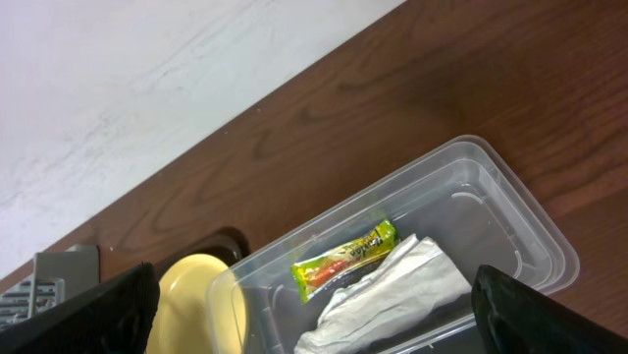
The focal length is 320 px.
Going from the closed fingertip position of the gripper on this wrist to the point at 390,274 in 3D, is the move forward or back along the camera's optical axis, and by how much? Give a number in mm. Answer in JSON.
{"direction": "forward", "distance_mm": 236}

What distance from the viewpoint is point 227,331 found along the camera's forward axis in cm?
41.5

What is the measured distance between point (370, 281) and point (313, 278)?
0.065 metres

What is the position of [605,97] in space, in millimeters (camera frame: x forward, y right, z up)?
(315, 294, 77)

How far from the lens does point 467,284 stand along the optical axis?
30.5cm

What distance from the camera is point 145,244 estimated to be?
1.858 feet

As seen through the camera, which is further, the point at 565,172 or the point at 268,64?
the point at 268,64

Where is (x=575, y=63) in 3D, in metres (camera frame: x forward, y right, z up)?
(0.337, 0.283, 0.120)

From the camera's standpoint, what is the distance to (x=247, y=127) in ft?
1.754

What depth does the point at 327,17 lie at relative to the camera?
448 mm

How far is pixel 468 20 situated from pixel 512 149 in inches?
7.39

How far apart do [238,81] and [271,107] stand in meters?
0.066

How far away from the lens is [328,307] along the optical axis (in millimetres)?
353

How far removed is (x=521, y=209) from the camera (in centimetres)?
31.0

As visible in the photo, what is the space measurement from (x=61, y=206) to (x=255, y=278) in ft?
1.498

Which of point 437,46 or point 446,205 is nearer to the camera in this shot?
point 446,205

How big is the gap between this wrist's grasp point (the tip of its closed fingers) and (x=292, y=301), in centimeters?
33.1

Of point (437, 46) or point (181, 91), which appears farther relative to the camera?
point (181, 91)

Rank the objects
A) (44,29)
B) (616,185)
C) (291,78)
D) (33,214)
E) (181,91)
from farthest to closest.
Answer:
(33,214) > (291,78) > (181,91) > (44,29) > (616,185)

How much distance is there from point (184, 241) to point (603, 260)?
528 mm

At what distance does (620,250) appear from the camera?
0.903 feet

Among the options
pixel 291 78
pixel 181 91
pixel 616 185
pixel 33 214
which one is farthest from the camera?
pixel 33 214

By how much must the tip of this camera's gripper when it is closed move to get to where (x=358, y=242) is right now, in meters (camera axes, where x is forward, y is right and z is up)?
(0.263, 0.053, -0.040)

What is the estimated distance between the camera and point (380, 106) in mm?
432

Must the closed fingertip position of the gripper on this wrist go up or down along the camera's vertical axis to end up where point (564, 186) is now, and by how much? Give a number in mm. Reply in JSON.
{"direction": "up", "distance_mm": 24}

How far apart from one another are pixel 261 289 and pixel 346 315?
0.132 metres

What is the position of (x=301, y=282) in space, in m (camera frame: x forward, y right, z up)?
(0.364, -0.011, -0.122)
